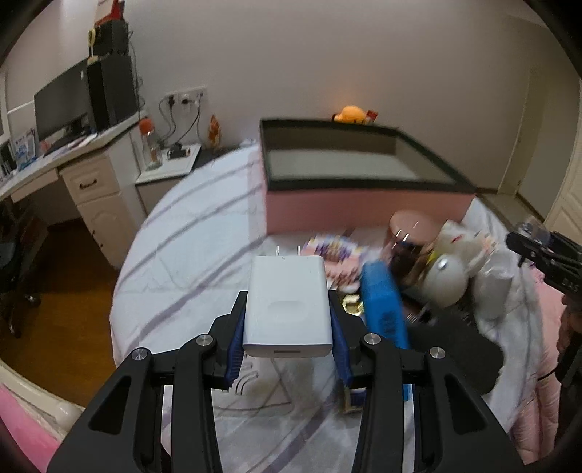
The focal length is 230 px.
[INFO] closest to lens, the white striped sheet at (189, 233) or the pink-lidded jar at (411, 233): the pink-lidded jar
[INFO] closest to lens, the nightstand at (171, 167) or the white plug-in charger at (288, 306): the white plug-in charger
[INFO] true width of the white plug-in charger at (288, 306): 3.7 cm
